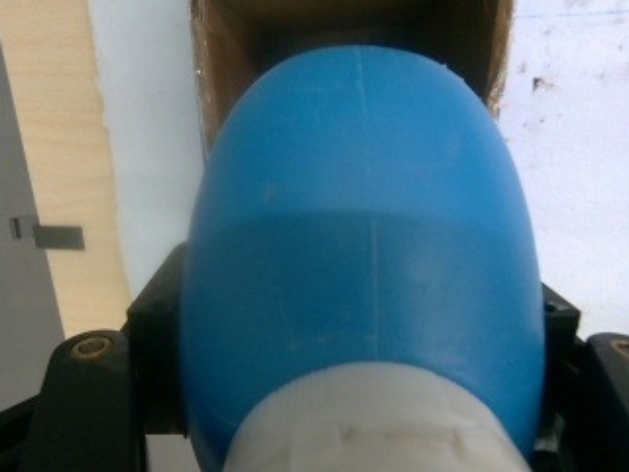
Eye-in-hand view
the point at (183,349)/the carton at (211,59) farther from lens	the carton at (211,59)
depth of the bottle at (364,244)	0.06 m
the carton at (211,59) ↔ the point at (65,44) distance	0.23 m
point-to-point distance the bottle at (364,244)–the point at (122,341)	0.04 m
